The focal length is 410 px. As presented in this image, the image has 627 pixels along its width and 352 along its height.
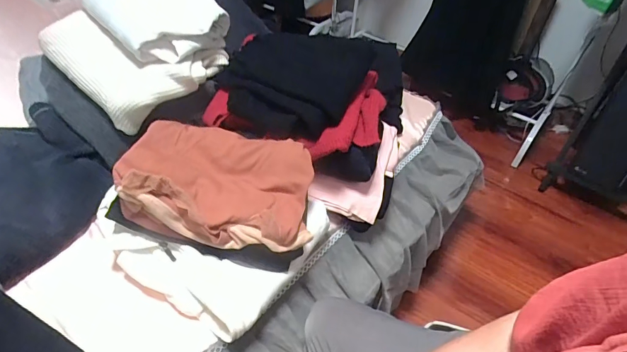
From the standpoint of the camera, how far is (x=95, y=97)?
710mm

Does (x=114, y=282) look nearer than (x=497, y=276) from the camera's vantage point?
Yes

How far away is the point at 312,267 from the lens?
724mm

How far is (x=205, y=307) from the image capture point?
23.01 inches

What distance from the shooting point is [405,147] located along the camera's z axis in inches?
38.15

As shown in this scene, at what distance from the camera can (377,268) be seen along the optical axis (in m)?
0.819

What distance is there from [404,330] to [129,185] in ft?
1.368

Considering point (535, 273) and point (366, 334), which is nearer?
point (366, 334)

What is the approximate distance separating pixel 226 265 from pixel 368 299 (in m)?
0.315

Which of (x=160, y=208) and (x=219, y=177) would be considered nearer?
(x=160, y=208)

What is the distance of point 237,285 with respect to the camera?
60.6 centimetres

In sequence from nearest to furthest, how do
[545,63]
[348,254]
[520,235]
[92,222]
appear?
[92,222]
[348,254]
[520,235]
[545,63]

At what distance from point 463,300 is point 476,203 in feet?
1.285

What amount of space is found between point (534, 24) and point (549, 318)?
1.604m

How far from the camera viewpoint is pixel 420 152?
0.957 m

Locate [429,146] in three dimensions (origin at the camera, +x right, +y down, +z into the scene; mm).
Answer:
(284, -72, 989)

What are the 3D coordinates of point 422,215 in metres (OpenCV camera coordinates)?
(0.247, 0.090, 0.918)

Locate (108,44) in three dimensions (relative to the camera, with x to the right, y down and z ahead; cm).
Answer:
(-37.6, -24.2, 74.5)

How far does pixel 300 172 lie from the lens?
64.5 centimetres

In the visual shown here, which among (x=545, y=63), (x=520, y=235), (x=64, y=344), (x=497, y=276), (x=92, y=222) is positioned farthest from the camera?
(x=545, y=63)

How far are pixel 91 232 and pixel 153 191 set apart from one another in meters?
0.210

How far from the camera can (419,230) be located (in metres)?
0.899

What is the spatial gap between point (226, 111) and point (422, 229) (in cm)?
49.5
